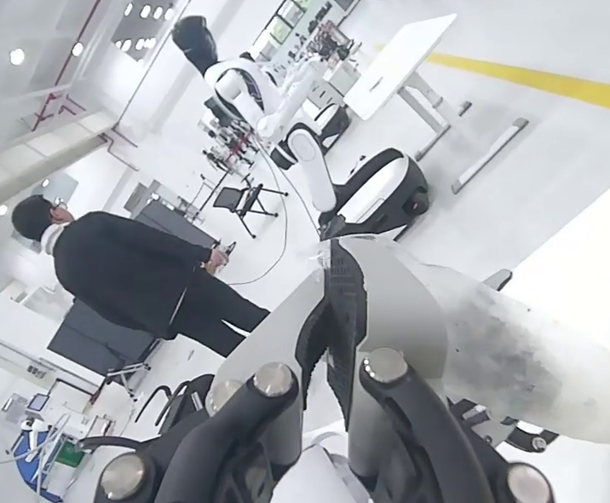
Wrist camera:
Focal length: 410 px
The range from the camera to point column 421, row 224 is 2.16m.
Seen from the camera, point column 576, row 6 lies at a depth of 2.02m.
By my estimate, point column 241, row 12 is 7.11m from the camera.
From the viewpoint, point column 492, row 131 is farther than point column 522, row 288 by approximately 1.43m.
